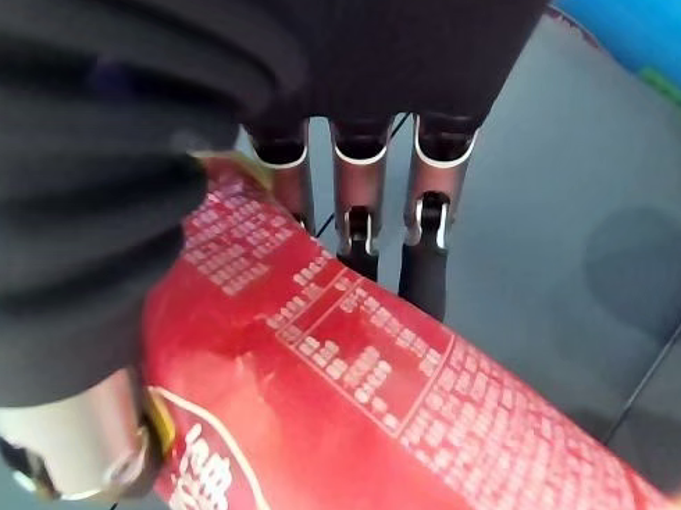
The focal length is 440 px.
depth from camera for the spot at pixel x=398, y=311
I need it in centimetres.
9.2 cm
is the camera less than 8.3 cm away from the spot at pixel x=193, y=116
yes
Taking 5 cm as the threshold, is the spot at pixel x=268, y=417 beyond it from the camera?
yes
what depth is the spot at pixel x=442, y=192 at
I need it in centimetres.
13.0 cm
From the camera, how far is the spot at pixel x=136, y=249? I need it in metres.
0.060 m
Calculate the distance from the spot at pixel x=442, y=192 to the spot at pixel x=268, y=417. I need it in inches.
3.3 in
